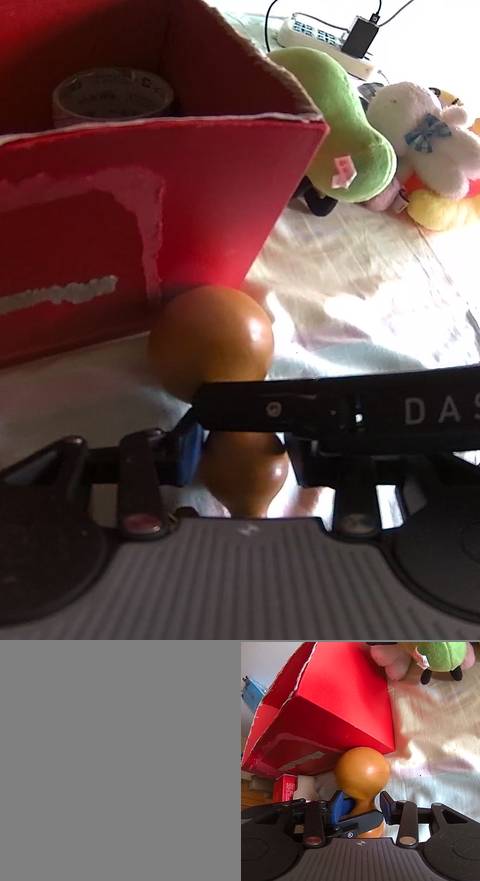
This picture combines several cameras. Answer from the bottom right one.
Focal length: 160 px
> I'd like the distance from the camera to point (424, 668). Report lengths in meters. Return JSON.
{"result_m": 0.119}
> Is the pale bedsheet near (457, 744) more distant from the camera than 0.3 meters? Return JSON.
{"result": false}
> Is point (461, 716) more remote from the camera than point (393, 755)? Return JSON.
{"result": false}
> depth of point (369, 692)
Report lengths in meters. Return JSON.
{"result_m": 0.178}
